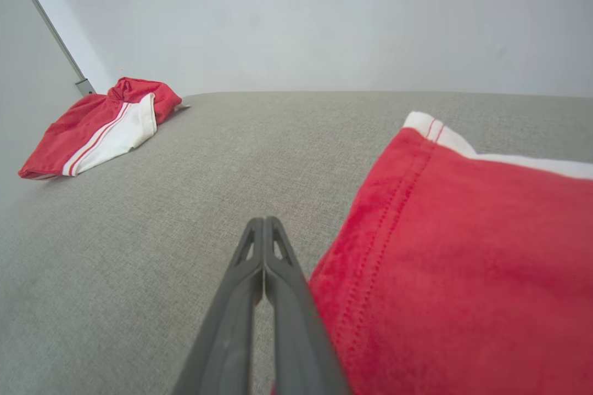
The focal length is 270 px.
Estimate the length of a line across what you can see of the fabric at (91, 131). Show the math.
True span ≈ 22.5 cm
Opposite edges: (24, 165), (172, 91)
Apparent span = √((172 - 24)² + (165 - 91)²) = 165 px
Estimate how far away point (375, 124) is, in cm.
24.7
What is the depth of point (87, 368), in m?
0.15
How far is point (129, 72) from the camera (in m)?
0.86
